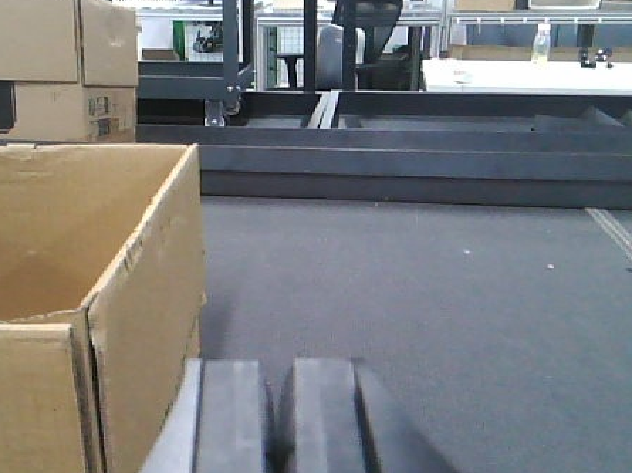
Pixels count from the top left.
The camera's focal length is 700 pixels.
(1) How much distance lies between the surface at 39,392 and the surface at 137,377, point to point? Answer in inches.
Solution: I get 3.0 inches.
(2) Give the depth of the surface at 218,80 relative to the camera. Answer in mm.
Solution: About 1590 millimeters.
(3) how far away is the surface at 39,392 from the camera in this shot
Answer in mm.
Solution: 294 millimeters or so.
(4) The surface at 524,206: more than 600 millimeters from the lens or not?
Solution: yes
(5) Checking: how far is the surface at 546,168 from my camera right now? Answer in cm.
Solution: Maybe 97.8 centimeters.
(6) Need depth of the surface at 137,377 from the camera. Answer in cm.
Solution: Its depth is about 36.7 centimeters.
